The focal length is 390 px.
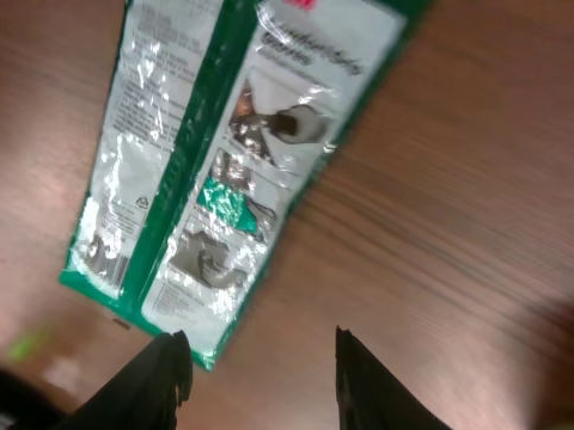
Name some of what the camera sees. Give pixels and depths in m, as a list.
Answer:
- packet (220, 155): 0.217 m

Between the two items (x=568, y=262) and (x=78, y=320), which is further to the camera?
(x=78, y=320)

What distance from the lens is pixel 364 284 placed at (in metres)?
0.239

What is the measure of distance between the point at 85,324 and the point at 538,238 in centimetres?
32.9

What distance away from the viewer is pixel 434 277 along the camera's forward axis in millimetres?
227

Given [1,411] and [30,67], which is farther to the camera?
[1,411]

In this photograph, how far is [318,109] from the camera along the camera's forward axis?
0.670ft

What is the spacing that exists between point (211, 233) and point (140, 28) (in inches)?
4.89

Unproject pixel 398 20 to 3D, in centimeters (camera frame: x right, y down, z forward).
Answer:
(5.1, -8.9, 18.3)

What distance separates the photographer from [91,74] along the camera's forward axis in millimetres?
230

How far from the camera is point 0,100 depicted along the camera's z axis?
25.3cm

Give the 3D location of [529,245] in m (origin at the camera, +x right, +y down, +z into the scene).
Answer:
(0.122, 0.016, 0.208)

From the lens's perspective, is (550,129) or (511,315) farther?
(511,315)

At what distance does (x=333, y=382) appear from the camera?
10.77 inches

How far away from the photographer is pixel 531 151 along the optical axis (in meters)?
0.191

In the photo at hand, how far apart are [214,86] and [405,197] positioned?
0.118 metres

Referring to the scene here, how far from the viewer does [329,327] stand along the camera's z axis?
257mm

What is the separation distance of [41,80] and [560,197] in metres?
0.305
